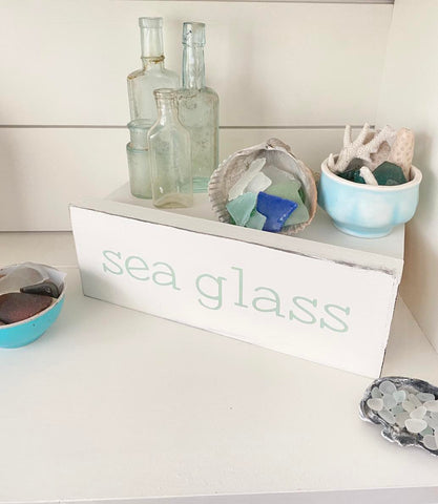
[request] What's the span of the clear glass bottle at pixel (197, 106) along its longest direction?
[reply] 0.165 m.
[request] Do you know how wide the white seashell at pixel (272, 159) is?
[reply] 0.094 m.
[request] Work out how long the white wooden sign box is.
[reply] 0.284 m.
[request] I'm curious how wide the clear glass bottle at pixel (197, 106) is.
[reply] 0.037 m.
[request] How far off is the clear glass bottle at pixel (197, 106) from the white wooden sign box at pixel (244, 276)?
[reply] 0.193 m.
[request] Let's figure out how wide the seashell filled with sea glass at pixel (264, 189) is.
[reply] 0.097 m.
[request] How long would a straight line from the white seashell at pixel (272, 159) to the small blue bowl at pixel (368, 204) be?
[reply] 0.107 m.
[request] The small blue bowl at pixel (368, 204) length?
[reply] 0.084 m.
